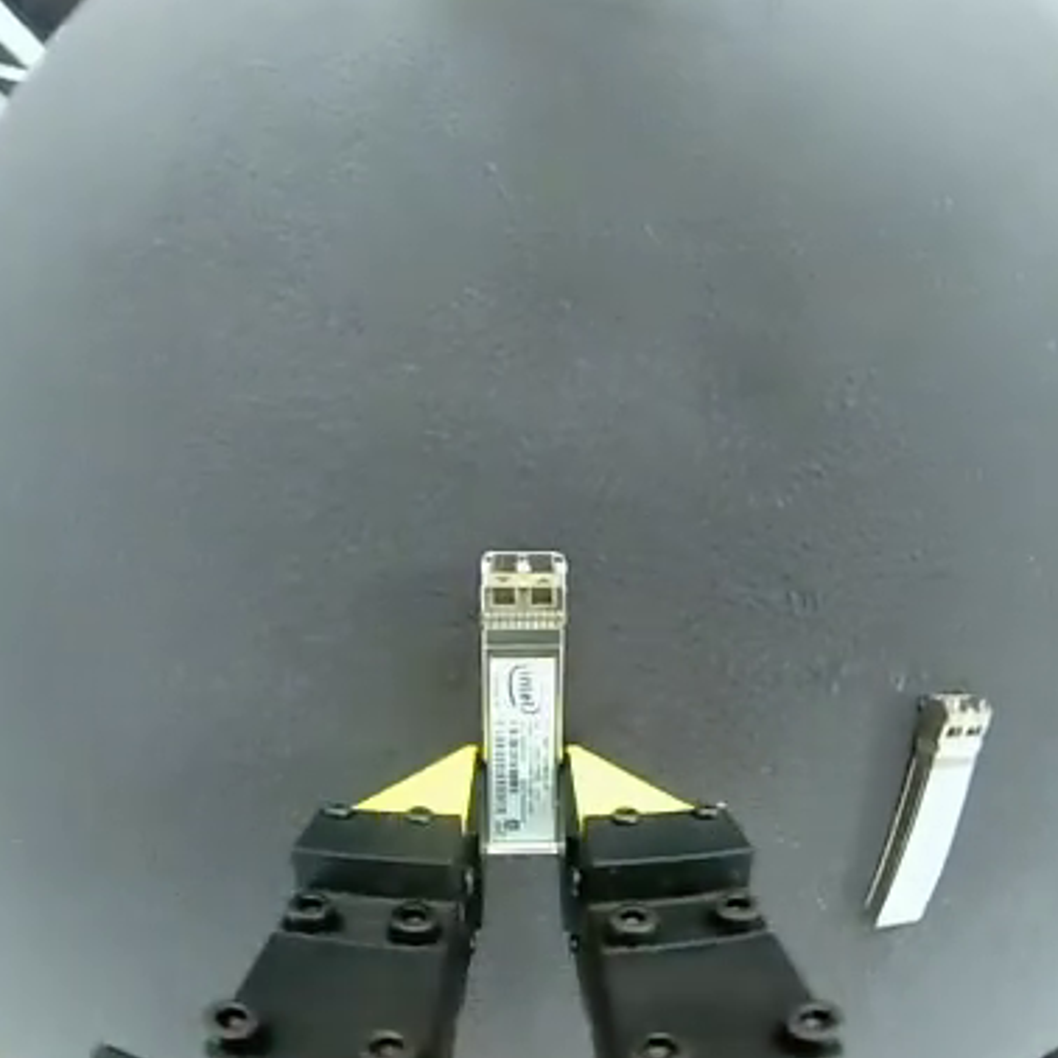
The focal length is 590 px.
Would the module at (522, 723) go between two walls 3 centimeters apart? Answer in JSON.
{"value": true}

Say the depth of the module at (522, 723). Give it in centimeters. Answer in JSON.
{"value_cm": 9.7}

